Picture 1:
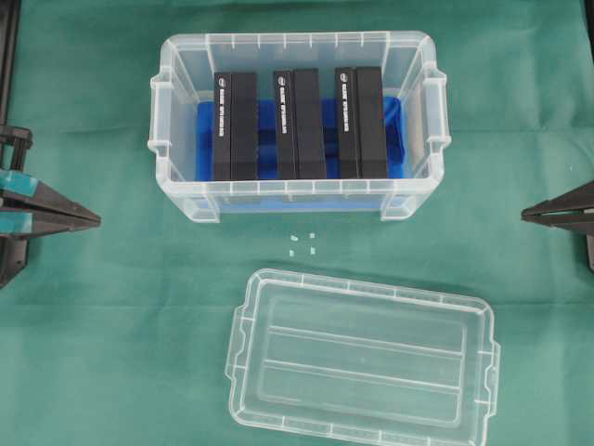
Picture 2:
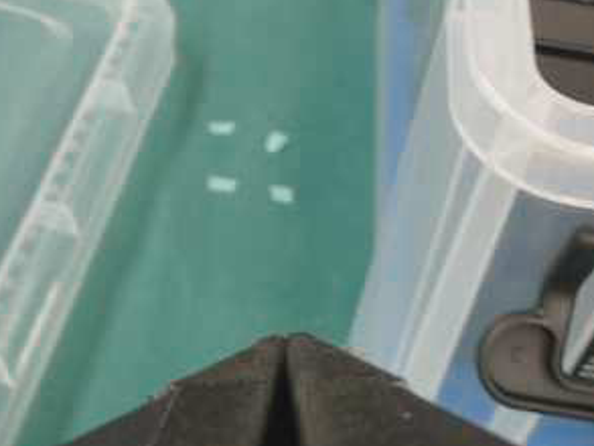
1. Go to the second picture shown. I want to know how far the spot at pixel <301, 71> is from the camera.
about 0.500m
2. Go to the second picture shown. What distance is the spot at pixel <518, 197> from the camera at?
about 0.263m
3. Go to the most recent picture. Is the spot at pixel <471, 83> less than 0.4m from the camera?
yep
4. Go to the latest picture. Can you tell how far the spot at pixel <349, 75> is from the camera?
about 0.503m
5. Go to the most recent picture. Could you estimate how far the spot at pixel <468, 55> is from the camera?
about 0.259m
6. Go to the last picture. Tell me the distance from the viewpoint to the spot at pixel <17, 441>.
about 0.365m
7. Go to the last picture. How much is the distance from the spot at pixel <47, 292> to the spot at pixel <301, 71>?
about 0.152m
